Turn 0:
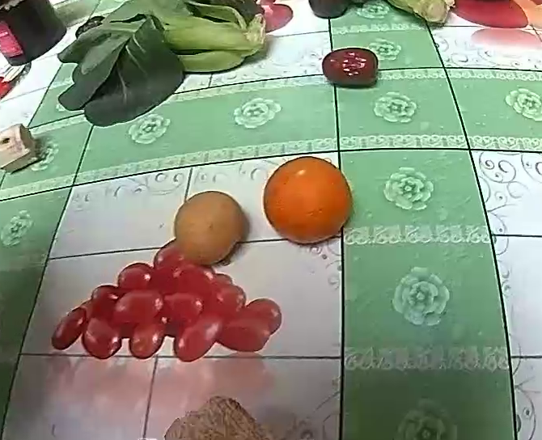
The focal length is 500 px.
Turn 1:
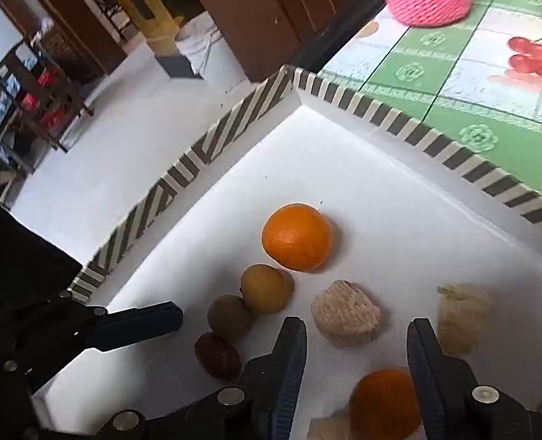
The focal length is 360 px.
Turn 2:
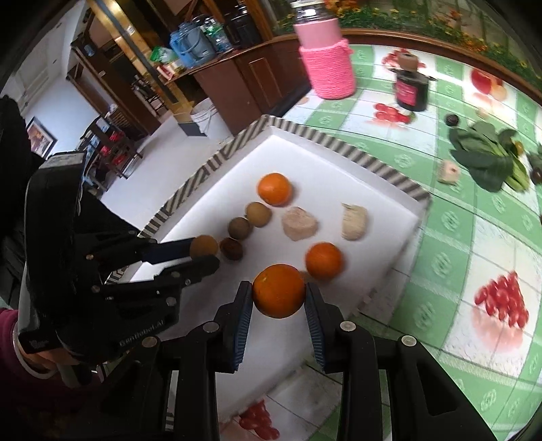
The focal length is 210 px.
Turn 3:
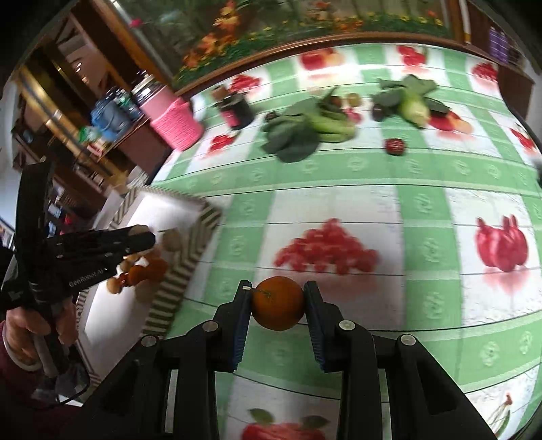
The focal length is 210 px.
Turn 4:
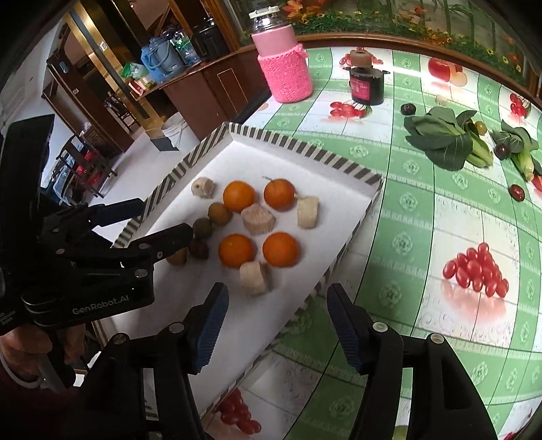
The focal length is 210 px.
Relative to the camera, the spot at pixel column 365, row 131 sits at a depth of 24.2 cm.
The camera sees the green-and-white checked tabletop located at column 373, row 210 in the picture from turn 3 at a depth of 18.5 cm.
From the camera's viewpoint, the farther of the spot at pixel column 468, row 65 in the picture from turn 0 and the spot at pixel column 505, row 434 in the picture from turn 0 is the spot at pixel column 468, row 65 in the picture from turn 0.
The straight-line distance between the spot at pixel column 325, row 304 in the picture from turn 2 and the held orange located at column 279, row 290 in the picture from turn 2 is 2.7 cm.
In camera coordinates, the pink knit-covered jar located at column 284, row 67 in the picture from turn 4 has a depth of 25.6 cm.
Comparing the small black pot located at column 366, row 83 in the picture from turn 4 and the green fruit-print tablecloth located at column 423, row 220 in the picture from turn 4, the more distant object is the small black pot.
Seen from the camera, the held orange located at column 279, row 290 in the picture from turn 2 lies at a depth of 11.0 cm.
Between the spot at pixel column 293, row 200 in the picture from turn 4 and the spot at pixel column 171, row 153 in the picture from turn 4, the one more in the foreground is the spot at pixel column 293, row 200 in the picture from turn 4.
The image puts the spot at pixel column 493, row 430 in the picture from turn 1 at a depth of 5.2 cm.
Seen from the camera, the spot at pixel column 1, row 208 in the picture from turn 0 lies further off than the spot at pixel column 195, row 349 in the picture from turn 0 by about 8.0 cm.
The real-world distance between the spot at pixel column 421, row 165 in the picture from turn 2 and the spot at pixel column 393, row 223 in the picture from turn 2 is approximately 9.5 cm.
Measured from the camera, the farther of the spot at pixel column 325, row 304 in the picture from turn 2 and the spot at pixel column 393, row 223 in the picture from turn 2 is the spot at pixel column 393, row 223 in the picture from turn 2.
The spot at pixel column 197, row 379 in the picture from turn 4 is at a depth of 15.5 cm.
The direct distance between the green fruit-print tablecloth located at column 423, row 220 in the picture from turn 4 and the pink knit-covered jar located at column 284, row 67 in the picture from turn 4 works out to 29.7 cm.
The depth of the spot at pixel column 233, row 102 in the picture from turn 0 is 25.6 cm.
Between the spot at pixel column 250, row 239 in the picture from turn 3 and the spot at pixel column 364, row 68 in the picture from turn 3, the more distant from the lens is the spot at pixel column 364, row 68 in the picture from turn 3.
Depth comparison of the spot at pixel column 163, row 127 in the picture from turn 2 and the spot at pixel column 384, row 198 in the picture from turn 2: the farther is the spot at pixel column 163, row 127 in the picture from turn 2.
